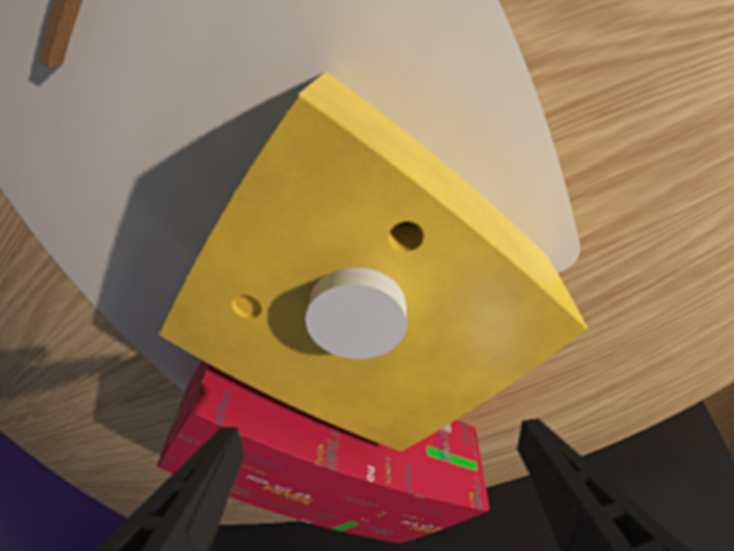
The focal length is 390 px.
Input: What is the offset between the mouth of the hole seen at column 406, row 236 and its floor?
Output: 0.020 meters
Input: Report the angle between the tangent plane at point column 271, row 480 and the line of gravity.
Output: 90 degrees
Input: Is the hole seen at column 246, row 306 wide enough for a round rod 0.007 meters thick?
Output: Yes
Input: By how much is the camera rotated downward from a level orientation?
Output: 54 degrees
